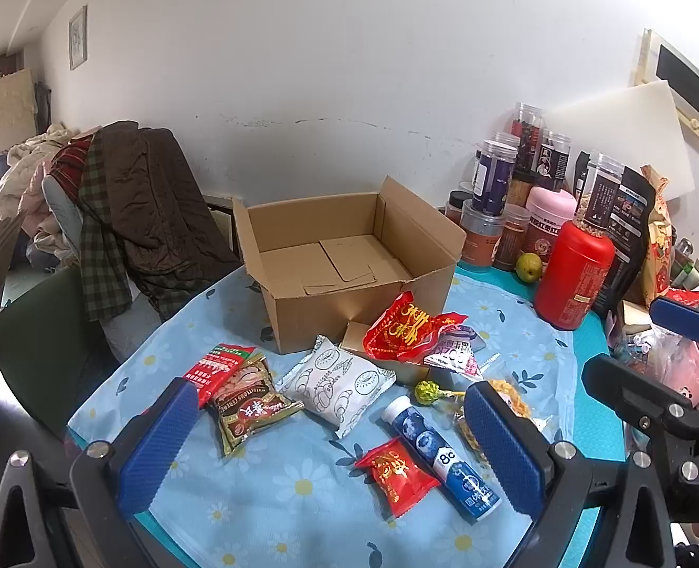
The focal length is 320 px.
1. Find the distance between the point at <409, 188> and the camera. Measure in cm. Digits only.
73.9
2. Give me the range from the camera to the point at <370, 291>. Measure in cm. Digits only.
35.0
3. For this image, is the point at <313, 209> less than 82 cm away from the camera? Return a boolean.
true
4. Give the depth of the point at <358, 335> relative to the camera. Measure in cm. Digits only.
35.3
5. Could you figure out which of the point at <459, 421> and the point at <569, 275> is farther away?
point at <569, 275>
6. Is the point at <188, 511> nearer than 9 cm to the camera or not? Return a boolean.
false
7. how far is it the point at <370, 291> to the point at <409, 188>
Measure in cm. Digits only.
47.0
